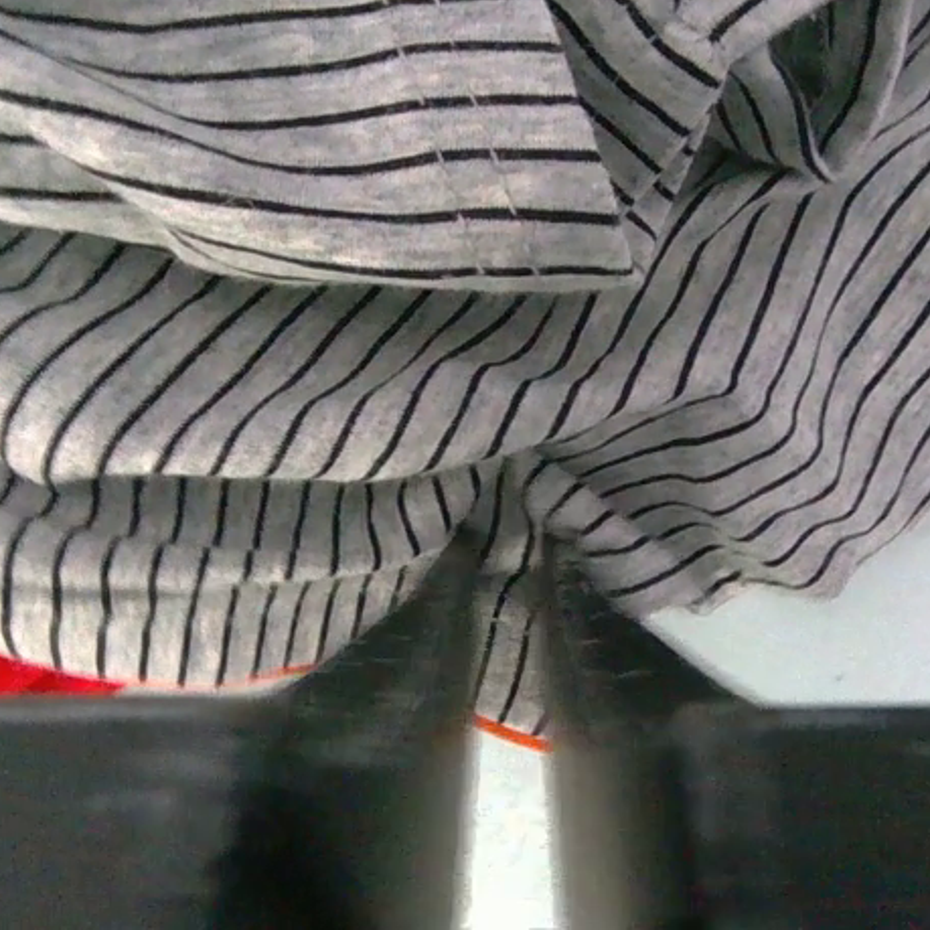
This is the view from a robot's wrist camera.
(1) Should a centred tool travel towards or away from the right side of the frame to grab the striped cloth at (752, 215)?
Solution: towards
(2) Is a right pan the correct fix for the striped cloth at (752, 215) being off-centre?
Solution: yes
